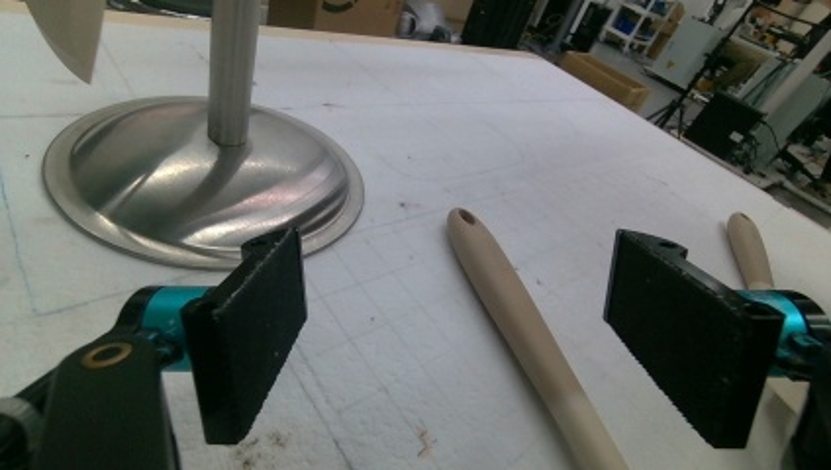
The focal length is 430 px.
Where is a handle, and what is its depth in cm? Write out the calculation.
Pixel: (483, 259)
Edge pixels: (515, 353), (550, 332)
Size in pixels = √((550 − 515)² + (353 − 332)²) = 41 px
Real size ≈ 1.9 cm
Distance from the camera = focal length × real size ÷ size in pixels = 430 × 1.9 ÷ 41 = 19.9 cm
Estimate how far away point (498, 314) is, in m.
0.201
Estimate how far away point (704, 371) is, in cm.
7.3
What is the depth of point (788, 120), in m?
2.794
